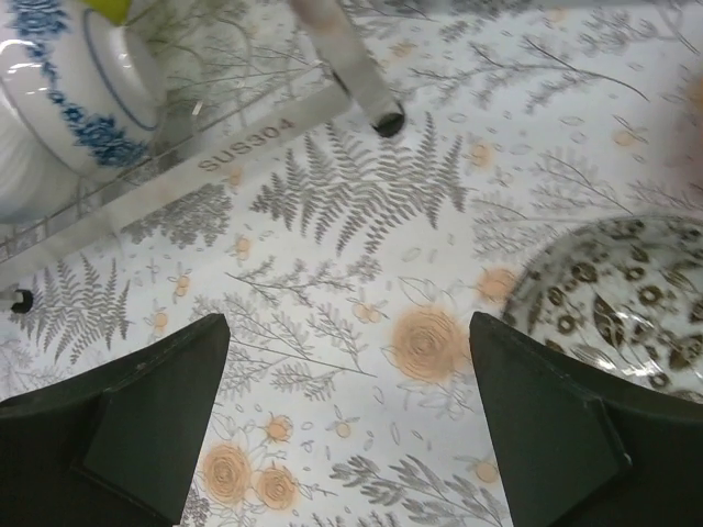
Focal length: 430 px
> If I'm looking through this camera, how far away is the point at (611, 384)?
85 millimetres
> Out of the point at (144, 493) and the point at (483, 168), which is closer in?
the point at (144, 493)
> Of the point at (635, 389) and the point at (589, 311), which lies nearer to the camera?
the point at (635, 389)
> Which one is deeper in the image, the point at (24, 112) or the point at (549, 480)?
the point at (24, 112)
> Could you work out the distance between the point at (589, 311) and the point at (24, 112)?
323 millimetres
